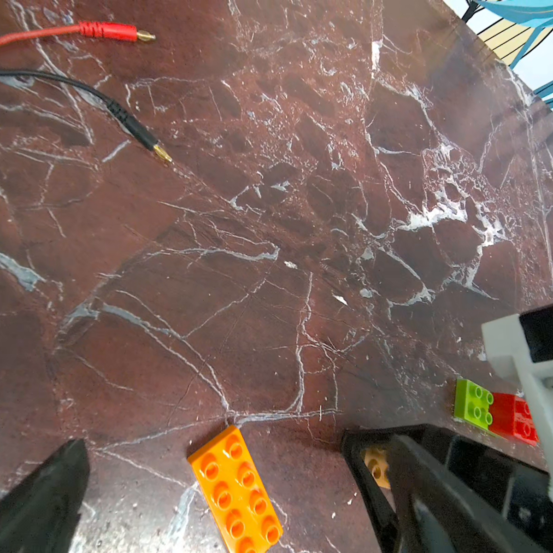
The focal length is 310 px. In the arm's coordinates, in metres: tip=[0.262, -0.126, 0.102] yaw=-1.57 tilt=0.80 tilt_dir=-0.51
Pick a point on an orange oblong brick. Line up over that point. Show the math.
Orange oblong brick: pixel (224, 467)
Spot straight below the gripper: (163, 404)
Offset right in the picture ~ 0.032 m
Offset up in the picture ~ -0.032 m
Picture right, in the arm's axes = (cos(yaw), sin(yaw)) = (cos(-1.57), sin(-1.57)) = (0.001, -1.000)
Picture up, in the arm's axes = (-sin(yaw), cos(yaw)) = (1.000, 0.001)
Move = offset right * picture right + offset up * picture up = 0.032 * (0.001, -1.000) + (-0.032) * (1.000, 0.001) = (-0.032, -0.032) m
Target = tip + move = (0.262, -0.126) + (-0.032, -0.032) = (0.230, -0.158) m
Length of the move = sqrt((-0.032)**2 + (-0.032)**2) = 0.045 m
Lined up before moving (within 0.02 m)? 0.045 >= 0.02, so no
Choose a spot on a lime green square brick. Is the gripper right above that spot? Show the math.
Lime green square brick: pixel (473, 398)
Spot straight below the gripper: (163, 404)
Offset right in the picture ~ 0.266 m
Offset up in the picture ~ -0.013 m
Picture right, in the arm's axes = (cos(yaw), sin(yaw)) = (cos(-1.57), sin(-1.57)) = (0.001, -1.000)
Picture up, in the arm's axes = (-sin(yaw), cos(yaw)) = (1.000, 0.001)
Move = offset right * picture right + offset up * picture up = 0.266 * (0.001, -1.000) + (-0.013) * (1.000, 0.001) = (-0.013, -0.266) m
Target = tip + move = (0.262, -0.126) + (-0.013, -0.266) = (0.249, -0.392) m
Length of the move = sqrt((-0.013)**2 + (-0.266)**2) = 0.266 m
Lined up (within 0.02 m)? 0.266 >= 0.02, so no
